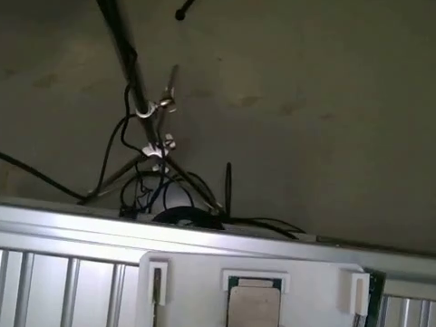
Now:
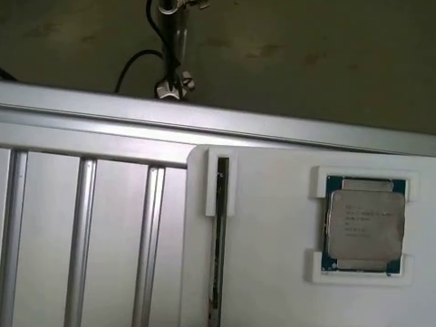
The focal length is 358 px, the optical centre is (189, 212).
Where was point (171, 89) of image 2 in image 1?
[155, 149]
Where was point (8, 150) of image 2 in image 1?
[21, 253]
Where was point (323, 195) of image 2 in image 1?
[226, 289]
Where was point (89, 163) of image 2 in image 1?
[74, 261]
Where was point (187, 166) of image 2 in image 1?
[139, 265]
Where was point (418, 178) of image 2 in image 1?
[290, 278]
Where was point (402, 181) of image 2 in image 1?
[279, 280]
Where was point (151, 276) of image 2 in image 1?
out of view
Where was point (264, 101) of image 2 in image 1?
[244, 147]
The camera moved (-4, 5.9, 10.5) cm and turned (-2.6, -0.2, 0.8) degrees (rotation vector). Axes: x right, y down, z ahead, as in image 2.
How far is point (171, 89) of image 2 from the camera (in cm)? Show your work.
Same point in image 1: (155, 149)
Lens distortion: small
With the camera's turn undone = (155, 149) rotated by (2.6, 0.2, -0.8) degrees = (155, 133)
Disparity in y = 133 - 89 = 44 px
Pixels from centre = 133 - 212 = -79 px
Depth = (focal length * move down - pixels from centre * move ahead) / disparity = (358 * 5.9 - (-79) * 10.5) / 44 = (2112.2 - (-829.5)) / 44 = 2941.7 / 44 = 66.9 cm
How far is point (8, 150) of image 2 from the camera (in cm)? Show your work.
Same point in image 1: (21, 253)
Lens distortion: small
With the camera's turn undone = (21, 253) rotated by (2.6, 0.2, -0.8) degrees = (24, 239)
Disparity in y = 239 - 150 = 89 px
Pixels from centre = 239 - 212 = 27 px
Depth = (focal length * move down - pixels from centre * move ahead) / disparity = (358 * 5.9 - 27 * 10.5) / 89 = (2112.2 - 283.5) / 89 = 1828.7 / 89 = 20.5 cm
